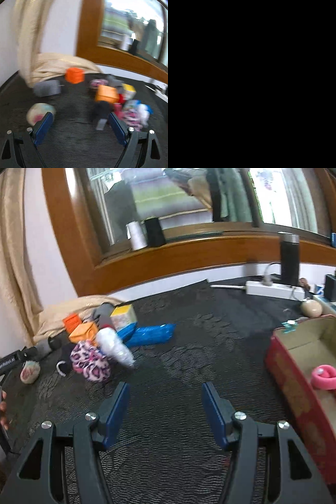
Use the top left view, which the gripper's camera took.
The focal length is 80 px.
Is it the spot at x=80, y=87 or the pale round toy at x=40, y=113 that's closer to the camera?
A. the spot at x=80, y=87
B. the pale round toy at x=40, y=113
B. the pale round toy at x=40, y=113
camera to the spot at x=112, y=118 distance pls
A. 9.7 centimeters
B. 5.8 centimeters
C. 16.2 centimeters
A. 9.7 centimeters
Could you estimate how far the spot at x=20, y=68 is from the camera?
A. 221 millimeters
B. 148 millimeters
A. 221 millimeters
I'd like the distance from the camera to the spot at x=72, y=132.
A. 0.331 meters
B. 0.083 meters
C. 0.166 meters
C. 0.166 meters
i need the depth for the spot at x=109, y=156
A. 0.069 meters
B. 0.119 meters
B. 0.119 meters
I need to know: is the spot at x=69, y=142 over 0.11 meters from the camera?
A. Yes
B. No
A. Yes
